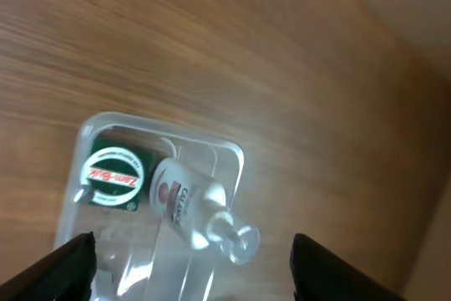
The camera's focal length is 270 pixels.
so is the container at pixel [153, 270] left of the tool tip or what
Yes.

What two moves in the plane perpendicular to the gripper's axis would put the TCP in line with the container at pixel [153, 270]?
Left by 5.1 cm and down by 20.5 cm.

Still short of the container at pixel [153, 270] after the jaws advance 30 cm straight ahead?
No.

